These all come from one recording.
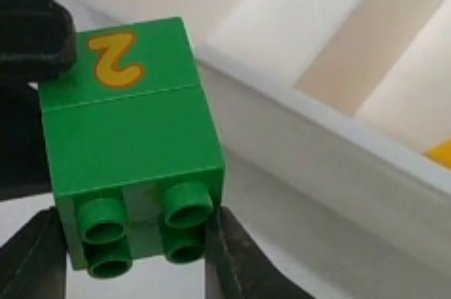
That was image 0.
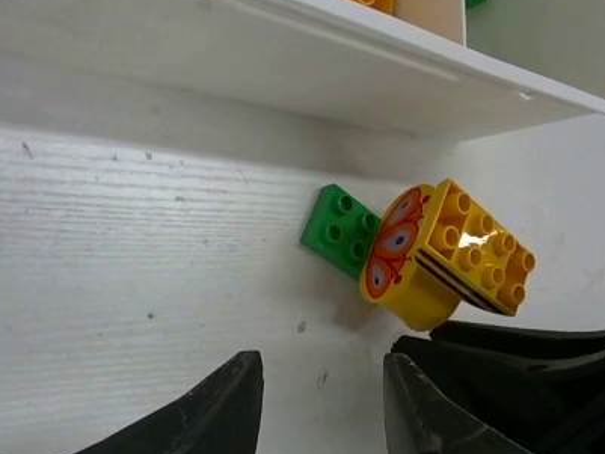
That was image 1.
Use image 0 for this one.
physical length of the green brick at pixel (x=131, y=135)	0.046 m
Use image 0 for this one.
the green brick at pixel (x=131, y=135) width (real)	0.031 m
